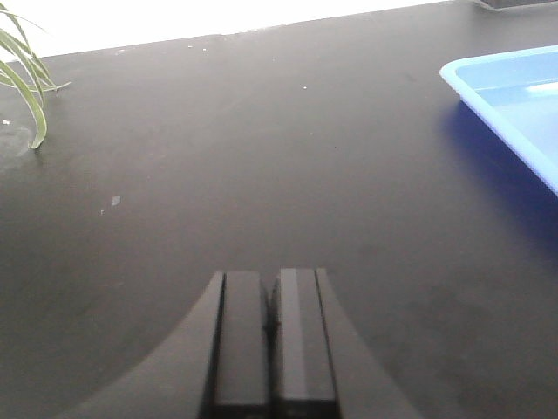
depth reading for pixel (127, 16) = 0.756 metres
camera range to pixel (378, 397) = 0.068 metres
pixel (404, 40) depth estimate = 0.621 metres
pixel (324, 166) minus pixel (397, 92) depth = -0.098 metres
